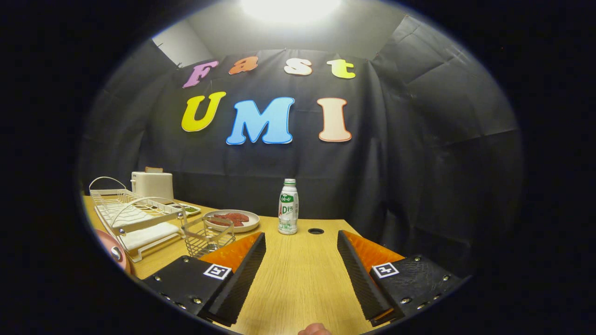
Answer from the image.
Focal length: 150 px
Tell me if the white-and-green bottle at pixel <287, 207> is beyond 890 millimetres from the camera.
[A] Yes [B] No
B
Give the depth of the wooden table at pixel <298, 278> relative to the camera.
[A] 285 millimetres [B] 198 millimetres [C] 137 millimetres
B
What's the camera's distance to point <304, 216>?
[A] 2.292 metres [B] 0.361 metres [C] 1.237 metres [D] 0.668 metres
D
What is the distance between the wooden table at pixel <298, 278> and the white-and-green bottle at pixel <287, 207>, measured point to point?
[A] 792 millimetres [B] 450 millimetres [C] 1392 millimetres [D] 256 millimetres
D
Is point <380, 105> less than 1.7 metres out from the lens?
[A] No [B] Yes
B
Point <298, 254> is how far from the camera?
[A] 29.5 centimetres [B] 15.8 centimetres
A
